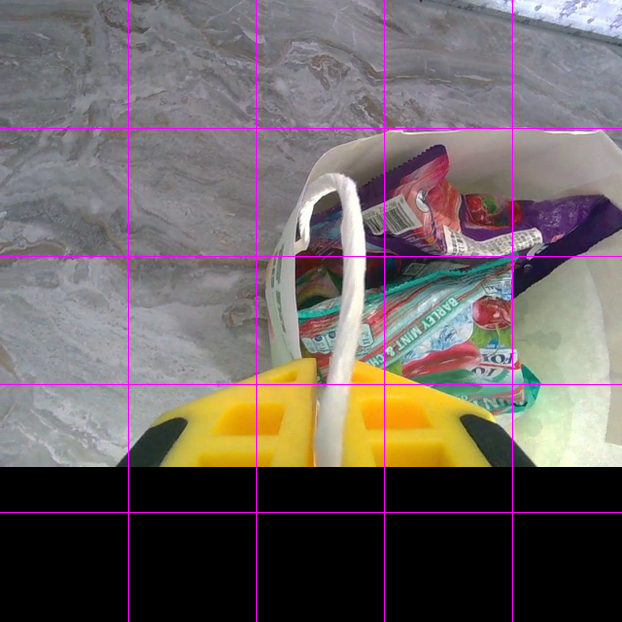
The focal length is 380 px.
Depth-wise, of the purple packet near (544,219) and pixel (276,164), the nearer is the purple packet near (544,219).
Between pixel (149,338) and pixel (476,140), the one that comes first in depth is pixel (476,140).
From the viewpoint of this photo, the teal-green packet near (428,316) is 206 mm away.
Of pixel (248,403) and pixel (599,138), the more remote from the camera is pixel (599,138).
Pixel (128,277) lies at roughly 347 mm from the camera.
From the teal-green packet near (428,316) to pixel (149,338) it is 255 mm.
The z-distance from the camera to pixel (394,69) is 503 mm.
